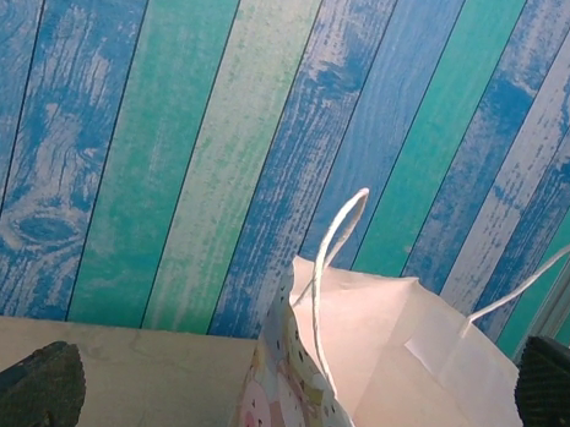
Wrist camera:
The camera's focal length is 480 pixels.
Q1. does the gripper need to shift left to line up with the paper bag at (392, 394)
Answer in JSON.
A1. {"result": false}

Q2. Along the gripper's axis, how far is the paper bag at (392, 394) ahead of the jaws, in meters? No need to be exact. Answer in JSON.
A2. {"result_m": 0.20}

